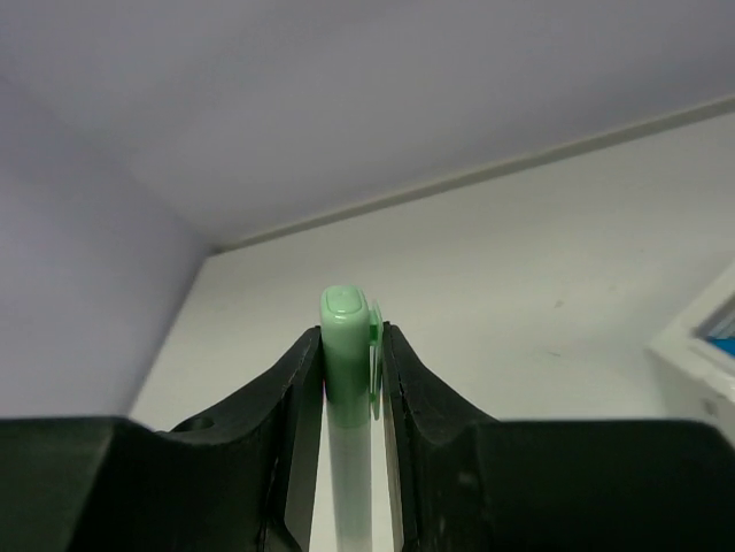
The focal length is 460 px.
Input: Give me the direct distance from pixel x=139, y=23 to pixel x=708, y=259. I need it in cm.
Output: 63.8 cm.
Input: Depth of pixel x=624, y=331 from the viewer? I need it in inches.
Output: 14.3 in.
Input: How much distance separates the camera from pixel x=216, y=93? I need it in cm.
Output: 59.3 cm.
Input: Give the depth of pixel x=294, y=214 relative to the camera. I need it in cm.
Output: 76.4 cm.
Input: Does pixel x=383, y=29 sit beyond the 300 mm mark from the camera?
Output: Yes.
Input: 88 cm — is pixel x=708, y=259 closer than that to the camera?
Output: Yes.
